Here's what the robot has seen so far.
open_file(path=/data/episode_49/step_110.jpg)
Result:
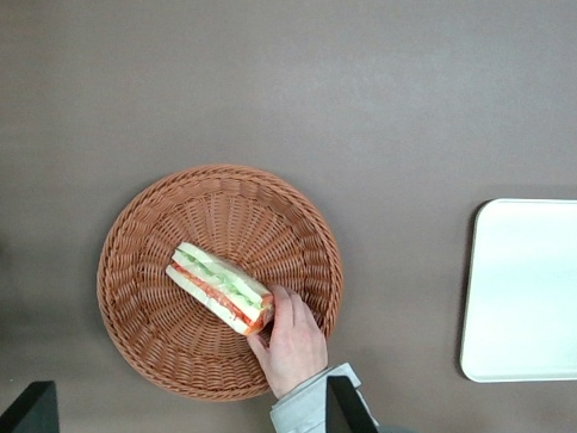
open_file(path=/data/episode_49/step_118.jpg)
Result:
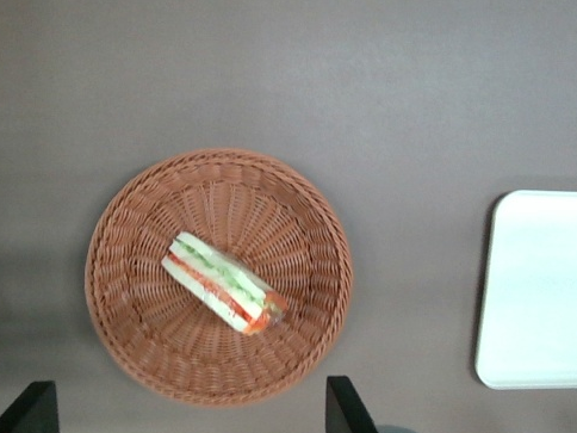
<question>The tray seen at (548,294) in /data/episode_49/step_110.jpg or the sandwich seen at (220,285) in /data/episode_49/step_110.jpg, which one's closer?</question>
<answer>Pretty sure it's the sandwich.</answer>
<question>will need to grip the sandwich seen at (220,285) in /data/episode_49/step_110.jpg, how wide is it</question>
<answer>Best guess: 5.3 cm.</answer>
